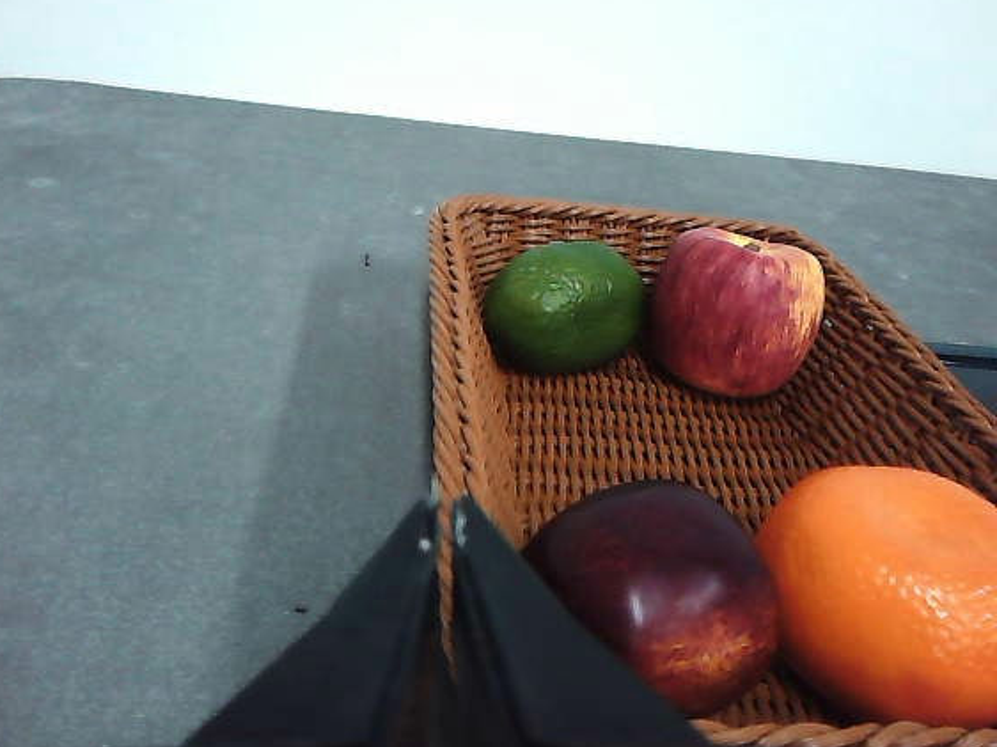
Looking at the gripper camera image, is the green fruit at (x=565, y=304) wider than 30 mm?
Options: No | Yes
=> Yes
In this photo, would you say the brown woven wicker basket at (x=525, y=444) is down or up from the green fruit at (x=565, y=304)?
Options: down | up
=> down
